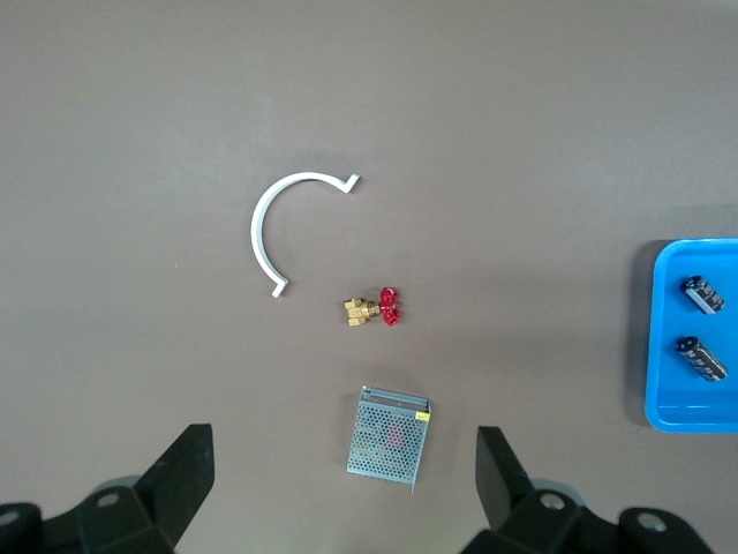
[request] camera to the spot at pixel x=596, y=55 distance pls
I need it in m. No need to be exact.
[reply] 0.57 m
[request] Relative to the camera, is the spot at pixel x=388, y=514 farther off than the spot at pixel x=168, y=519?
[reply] yes
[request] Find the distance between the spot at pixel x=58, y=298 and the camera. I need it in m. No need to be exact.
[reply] 0.66 m
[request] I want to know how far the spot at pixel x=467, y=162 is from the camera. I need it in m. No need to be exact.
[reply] 0.60 m
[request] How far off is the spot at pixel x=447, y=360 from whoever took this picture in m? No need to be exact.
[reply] 0.64 m
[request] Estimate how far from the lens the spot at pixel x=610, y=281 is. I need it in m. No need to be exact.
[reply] 0.61 m
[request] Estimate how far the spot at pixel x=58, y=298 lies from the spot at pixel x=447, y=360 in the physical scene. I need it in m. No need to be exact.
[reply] 0.58 m
